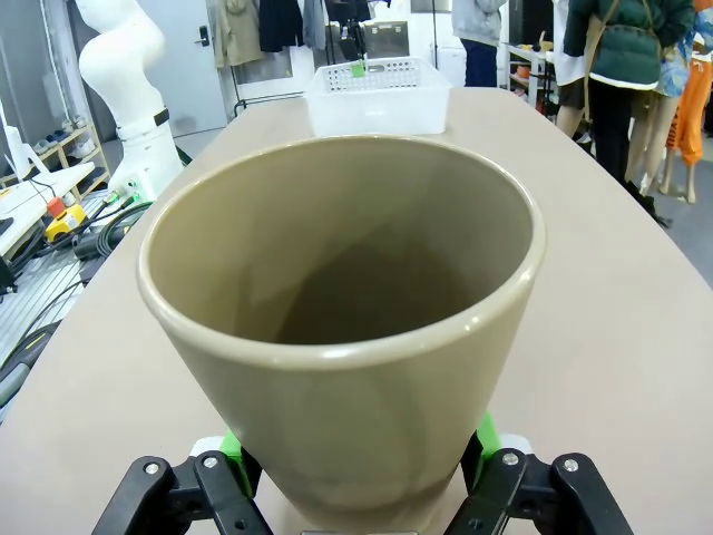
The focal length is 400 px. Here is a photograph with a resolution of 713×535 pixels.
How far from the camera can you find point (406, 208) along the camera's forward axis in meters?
0.123

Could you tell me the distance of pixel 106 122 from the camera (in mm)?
3785

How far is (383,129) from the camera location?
0.581 m

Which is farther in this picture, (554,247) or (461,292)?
(554,247)

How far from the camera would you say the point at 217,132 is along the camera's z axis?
137.21 inches

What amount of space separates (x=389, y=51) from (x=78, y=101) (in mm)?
3015

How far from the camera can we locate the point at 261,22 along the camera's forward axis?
10.205ft

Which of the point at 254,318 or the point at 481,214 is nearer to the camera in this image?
the point at 481,214

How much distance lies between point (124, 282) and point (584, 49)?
6.499 feet

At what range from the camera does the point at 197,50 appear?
3109 millimetres

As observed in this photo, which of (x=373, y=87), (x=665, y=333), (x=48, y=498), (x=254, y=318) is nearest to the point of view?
(x=254, y=318)

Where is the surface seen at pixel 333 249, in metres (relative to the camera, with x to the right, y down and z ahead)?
(-0.008, -0.011, 0.135)

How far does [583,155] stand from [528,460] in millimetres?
522

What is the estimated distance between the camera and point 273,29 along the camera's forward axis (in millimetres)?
3143

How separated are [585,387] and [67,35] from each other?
452.9cm

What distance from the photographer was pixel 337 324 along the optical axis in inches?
5.96

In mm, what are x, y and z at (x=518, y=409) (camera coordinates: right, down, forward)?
(92, 74, 210)

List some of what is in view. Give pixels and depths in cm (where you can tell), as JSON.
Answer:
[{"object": "cup", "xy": [344, 336]}, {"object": "basket", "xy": [379, 95], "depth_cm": 53.9}]
